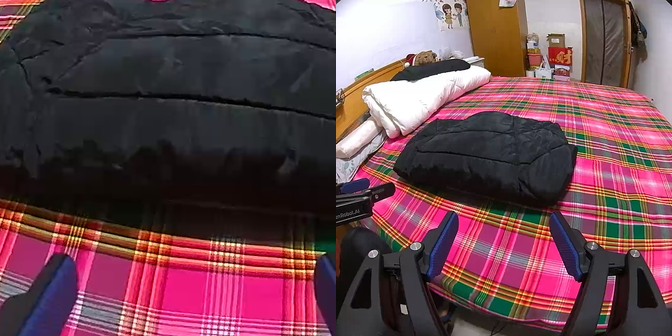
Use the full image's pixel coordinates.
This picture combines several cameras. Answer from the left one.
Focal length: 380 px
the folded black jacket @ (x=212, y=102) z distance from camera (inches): 12
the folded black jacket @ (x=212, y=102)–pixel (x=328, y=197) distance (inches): 5
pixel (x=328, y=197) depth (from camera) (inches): 12
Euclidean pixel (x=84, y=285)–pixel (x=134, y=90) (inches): 7
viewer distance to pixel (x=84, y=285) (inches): 12
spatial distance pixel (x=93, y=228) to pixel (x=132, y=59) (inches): 6
